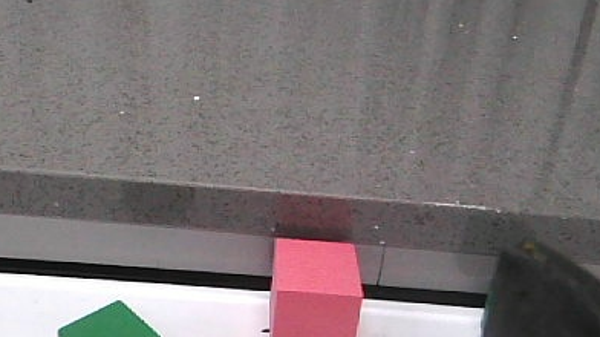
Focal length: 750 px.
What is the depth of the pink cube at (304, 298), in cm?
50.8
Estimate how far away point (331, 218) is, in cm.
56.5
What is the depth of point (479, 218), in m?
0.558
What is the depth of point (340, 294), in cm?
50.8
